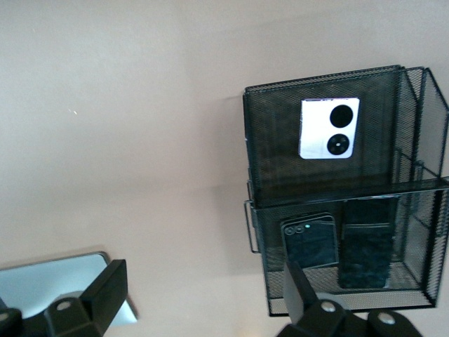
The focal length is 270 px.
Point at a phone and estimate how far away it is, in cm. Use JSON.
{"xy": [368, 226], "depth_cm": 36.5}
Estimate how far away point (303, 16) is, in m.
0.397
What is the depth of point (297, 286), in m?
0.123
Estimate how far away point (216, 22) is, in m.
0.408
